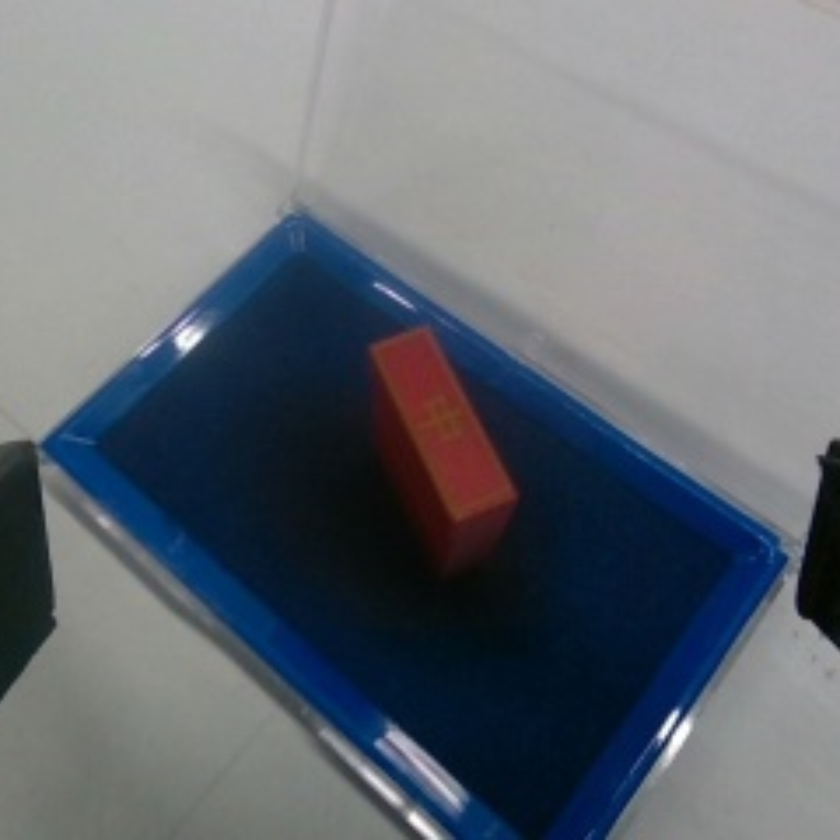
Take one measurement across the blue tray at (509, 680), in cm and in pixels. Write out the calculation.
Real span ~ 13.2 cm
Opposite edges: (136, 357), (677, 726)
Span in pixels = sqrt((677 - 136)**2 + (726 - 357)**2) = 655 px
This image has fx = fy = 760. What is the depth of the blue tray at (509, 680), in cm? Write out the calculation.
Depth = focal length * real span / span in pixels = 760 * 13.2 / 655 = 15.3 cm
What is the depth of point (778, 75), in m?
0.218
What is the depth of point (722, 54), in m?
0.222
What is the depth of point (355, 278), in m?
0.177
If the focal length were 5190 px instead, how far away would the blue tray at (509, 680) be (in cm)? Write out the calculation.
Depth = focal length * real span / span in pixels = 5190 * 13.2 / 655 = 104.6 cm
